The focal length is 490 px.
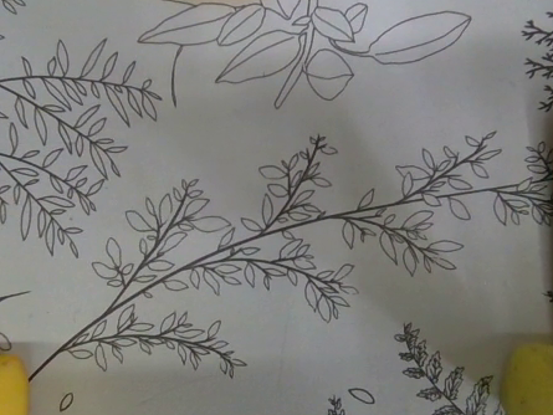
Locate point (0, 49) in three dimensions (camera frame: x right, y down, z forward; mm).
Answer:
(-56, -32, 94)

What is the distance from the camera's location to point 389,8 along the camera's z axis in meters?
0.094

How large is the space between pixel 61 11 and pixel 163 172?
0.038 meters

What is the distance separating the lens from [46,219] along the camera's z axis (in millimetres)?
95

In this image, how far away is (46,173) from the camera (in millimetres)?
94

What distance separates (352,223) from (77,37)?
0.066 m

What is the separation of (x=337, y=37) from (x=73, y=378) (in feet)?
0.279

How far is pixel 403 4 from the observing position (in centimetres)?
9.4

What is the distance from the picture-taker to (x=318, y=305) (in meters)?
0.095

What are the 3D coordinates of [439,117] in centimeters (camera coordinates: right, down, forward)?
(3.1, -1.7, 9.4)

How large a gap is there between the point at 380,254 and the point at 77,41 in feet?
0.240

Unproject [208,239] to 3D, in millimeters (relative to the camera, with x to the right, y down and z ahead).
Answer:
(-13, 6, 95)

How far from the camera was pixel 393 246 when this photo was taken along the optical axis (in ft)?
0.310

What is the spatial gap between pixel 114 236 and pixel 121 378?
2.8 cm

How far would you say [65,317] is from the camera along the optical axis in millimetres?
95

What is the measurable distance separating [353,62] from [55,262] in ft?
0.232

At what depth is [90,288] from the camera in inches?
3.73

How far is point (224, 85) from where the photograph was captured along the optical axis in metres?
0.094
